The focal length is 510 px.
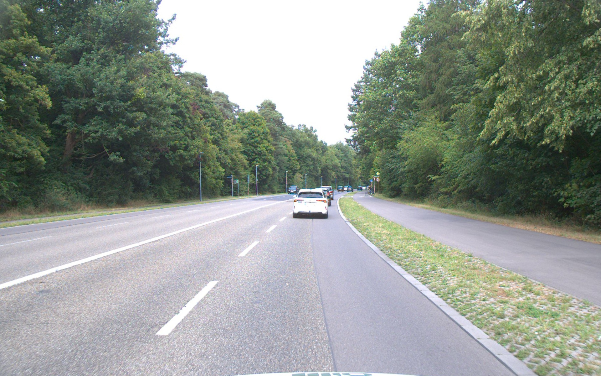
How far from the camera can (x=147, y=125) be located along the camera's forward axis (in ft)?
121

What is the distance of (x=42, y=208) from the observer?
31.5 metres

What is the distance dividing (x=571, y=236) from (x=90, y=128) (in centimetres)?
2950

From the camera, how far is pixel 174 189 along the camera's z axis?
55306mm

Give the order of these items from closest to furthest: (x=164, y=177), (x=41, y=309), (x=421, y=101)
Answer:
(x=41, y=309) → (x=421, y=101) → (x=164, y=177)

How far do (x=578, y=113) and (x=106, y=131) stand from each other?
29.2 m

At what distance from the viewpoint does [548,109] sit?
15.7m

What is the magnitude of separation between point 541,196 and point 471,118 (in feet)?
27.8

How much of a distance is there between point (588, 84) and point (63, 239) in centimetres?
1567

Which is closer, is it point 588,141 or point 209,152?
point 588,141

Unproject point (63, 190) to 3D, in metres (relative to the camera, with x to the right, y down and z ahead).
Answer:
(-15.93, 0.34, 33.26)

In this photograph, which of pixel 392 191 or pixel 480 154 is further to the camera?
pixel 392 191

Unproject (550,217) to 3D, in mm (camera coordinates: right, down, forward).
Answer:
(9884, 1239, 20380)

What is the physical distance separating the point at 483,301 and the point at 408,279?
1.88 m

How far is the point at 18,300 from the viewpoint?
6729 mm

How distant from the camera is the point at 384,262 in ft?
34.9

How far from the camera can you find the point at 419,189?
4418 centimetres

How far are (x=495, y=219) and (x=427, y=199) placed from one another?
20.2 m

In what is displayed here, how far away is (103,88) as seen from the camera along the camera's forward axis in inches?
1257

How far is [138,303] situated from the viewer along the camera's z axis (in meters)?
6.40

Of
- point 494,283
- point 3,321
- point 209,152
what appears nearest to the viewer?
point 3,321

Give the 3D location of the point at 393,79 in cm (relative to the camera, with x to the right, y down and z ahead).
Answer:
(929, -1056, 5322)

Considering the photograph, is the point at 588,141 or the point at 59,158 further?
the point at 59,158
